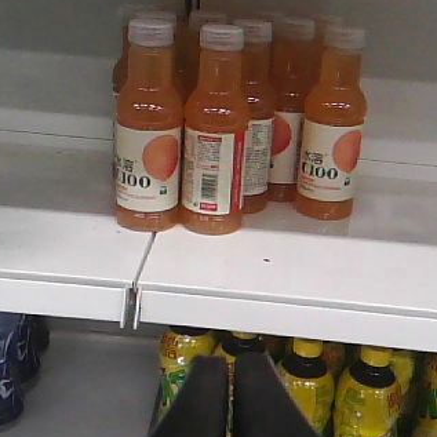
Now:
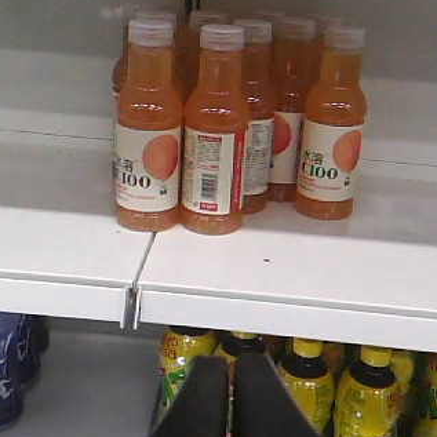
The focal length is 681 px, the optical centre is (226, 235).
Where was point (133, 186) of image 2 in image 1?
[133, 186]
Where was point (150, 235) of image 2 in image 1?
[150, 234]
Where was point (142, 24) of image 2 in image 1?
[142, 24]
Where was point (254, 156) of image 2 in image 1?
[254, 156]
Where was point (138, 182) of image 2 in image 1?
[138, 182]
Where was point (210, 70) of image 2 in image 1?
[210, 70]
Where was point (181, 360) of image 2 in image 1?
[181, 360]
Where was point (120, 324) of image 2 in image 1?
[120, 324]
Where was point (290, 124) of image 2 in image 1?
[290, 124]
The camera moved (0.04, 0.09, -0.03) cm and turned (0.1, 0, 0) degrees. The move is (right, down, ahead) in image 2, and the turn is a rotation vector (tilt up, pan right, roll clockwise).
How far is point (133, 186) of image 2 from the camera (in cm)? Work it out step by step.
Same point in image 1: (133, 186)
Lens distortion: small
Without the rotation = (133, 186) rotated by (-0.1, 0, 0) degrees = (133, 187)
Shift in y = 187 - 186 = 1 px, too small to triangulate
Estimated depth ≈ 66.2 cm
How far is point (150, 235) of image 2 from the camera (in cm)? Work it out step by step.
Same point in image 1: (150, 234)
Lens distortion: small
Without the rotation = (150, 234) rotated by (-0.1, 0, 0) degrees = (150, 235)
Shift in x = 150 - 150 = 0 px, too small to triangulate
Estimated depth ≈ 67.5 cm
